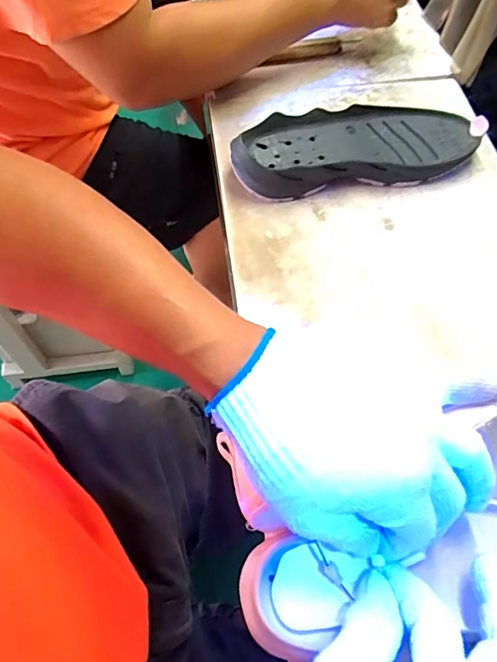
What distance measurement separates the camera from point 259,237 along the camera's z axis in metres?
0.461

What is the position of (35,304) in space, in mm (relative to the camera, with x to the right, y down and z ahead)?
(-135, -17, 307)

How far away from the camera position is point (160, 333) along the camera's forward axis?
0.861ft

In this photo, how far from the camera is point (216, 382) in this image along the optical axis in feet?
0.828

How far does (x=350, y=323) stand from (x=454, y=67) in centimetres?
39.2

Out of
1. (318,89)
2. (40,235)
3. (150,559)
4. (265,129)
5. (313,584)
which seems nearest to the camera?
(40,235)

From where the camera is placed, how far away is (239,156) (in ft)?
1.521

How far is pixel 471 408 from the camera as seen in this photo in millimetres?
300

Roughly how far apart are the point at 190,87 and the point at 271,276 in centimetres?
24.9

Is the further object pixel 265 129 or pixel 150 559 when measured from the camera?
pixel 265 129

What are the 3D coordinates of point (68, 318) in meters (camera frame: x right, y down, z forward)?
(-0.114, -0.008, 0.307)

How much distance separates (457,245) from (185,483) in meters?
0.369

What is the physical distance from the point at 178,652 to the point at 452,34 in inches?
29.64

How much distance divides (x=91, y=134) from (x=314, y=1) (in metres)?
0.344

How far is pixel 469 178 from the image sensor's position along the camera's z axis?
1.656 feet

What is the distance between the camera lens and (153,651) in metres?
0.427

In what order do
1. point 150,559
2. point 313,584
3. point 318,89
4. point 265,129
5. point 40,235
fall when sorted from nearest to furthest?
point 40,235, point 313,584, point 150,559, point 265,129, point 318,89

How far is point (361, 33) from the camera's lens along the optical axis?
1.993ft

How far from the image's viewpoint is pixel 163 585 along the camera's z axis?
0.444 m

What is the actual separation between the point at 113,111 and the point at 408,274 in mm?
509

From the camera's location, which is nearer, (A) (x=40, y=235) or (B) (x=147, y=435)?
(A) (x=40, y=235)

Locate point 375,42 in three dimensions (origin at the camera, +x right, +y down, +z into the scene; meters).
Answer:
(0.160, -0.365, 0.612)

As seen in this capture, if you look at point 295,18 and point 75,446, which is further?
point 295,18
